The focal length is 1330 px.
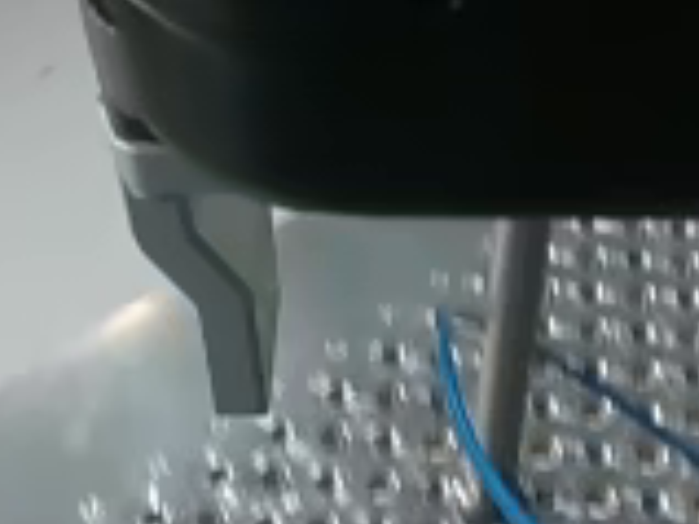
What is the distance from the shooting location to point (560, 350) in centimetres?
37.5

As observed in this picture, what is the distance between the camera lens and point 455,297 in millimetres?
389

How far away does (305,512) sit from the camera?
13.45 inches

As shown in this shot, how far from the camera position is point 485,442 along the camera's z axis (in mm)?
321

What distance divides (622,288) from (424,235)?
0.062m

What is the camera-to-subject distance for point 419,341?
1.241ft

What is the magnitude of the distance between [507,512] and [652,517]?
39mm

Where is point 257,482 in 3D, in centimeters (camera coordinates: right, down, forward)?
(-2.4, 5.7, 34.8)

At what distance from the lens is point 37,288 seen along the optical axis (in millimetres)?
399

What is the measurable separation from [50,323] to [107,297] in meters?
0.018

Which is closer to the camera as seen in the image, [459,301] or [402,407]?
[402,407]

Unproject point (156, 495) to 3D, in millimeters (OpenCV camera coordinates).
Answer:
(-50, 60, 347)

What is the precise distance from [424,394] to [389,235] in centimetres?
6.0

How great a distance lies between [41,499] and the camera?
34.6 centimetres

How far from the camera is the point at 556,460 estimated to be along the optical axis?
351mm

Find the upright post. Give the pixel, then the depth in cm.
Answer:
[512,336], 29.1 cm
